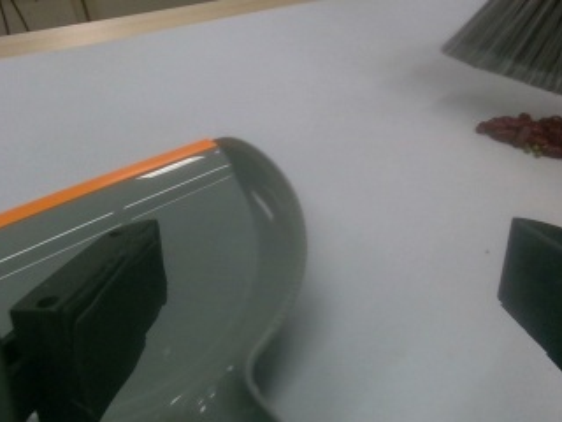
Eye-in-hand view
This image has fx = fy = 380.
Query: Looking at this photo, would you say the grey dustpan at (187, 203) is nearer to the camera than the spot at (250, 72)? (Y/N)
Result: Y
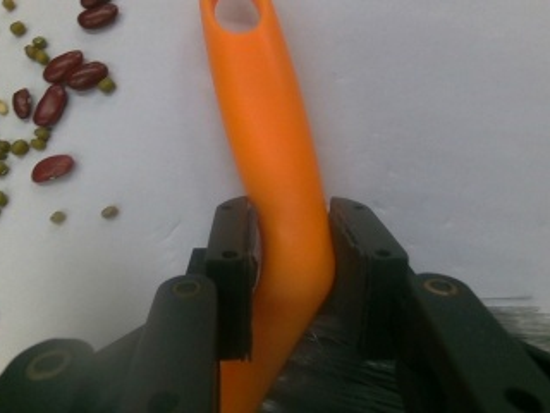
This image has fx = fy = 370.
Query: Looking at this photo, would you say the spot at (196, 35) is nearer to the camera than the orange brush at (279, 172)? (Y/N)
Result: N
